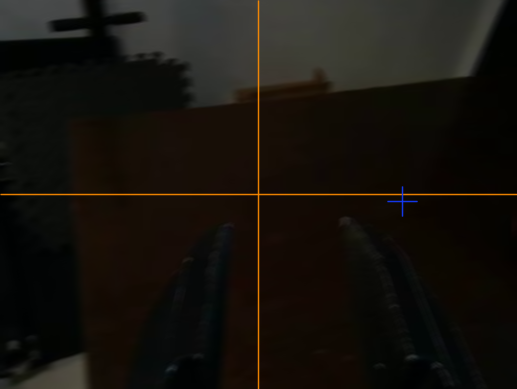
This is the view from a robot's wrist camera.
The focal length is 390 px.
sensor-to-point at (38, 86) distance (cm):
99.0
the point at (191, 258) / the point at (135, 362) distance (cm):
2.6
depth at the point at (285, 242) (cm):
33.8
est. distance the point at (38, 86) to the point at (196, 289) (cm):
110.5
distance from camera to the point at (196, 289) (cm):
8.1
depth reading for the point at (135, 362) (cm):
7.1
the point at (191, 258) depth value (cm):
9.0
